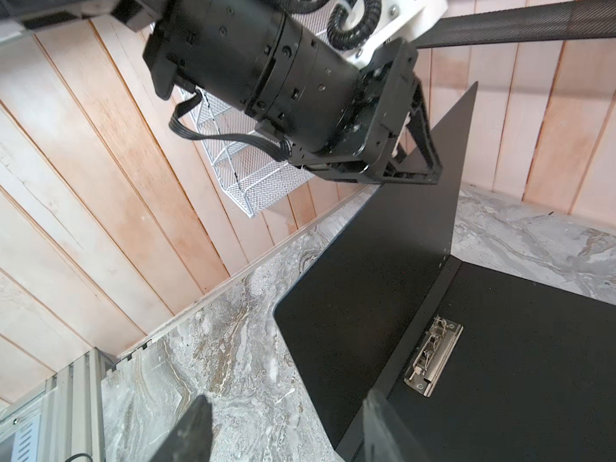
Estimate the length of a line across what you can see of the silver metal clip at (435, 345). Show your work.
Real size ≈ 9.8 cm
Endpoints: (414, 390), (448, 320)
Size in the image = sqrt((448 - 414)^2 + (390 - 320)^2) = 78 px
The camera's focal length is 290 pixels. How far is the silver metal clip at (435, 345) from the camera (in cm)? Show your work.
Distance from the camera = focal length * real size / size in the image = 290 * 9.8 / 78 = 36.4 cm
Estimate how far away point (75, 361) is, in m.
0.53
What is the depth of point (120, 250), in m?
0.50
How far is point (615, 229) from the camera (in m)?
0.42
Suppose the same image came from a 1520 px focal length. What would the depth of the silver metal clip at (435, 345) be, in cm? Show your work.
Distance from the camera = focal length * real size / size in the image = 1520 * 9.8 / 78 = 191.0 cm
